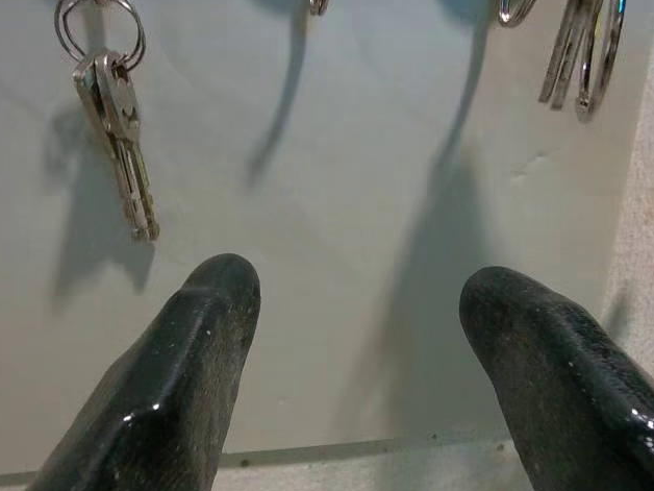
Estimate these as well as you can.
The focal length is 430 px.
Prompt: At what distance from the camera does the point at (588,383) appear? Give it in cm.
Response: 6.1

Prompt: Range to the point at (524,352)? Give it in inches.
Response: 3.0

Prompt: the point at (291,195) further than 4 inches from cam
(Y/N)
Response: Y.

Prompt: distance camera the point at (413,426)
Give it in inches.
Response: 7.4

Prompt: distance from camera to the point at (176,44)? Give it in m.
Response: 0.133

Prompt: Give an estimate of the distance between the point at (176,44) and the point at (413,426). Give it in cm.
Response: 17.5

